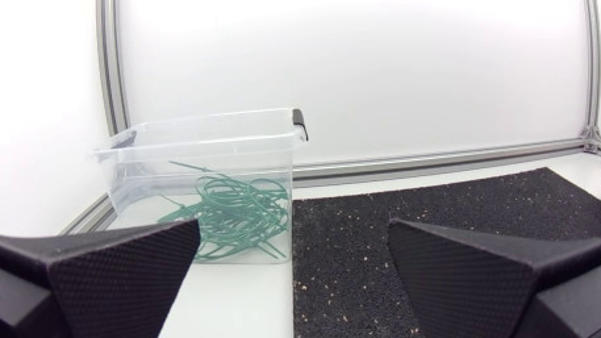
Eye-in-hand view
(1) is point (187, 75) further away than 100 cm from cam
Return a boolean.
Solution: false
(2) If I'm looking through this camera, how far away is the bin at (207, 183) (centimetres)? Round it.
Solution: ~33 cm
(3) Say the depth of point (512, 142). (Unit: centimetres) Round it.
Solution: ~65 cm
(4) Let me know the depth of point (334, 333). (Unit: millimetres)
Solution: ~250 mm
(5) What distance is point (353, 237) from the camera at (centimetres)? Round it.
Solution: ~40 cm
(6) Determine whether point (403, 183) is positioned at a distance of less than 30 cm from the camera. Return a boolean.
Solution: false
